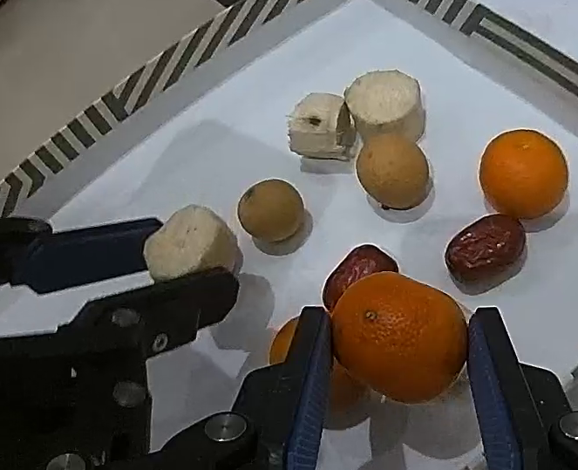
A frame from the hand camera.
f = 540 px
1. Tell me the distance from the camera to point (293, 132).
(A) 9.1 centimetres
(B) 13.9 centimetres
(C) 21.0 centimetres
(D) 6.0 centimetres
(C) 21.0 centimetres
2. Tell me the distance from the camera to point (431, 4).
(A) 32.3 centimetres
(B) 22.3 centimetres
(B) 22.3 centimetres
3. Tell me the distance from the camera to point (138, 146).
(A) 16.8 centimetres
(B) 27.3 centimetres
(B) 27.3 centimetres
4. Tell me the distance from the camera to point (341, 313).
(A) 5.6 centimetres
(B) 26.2 centimetres
(C) 12.1 centimetres
(C) 12.1 centimetres
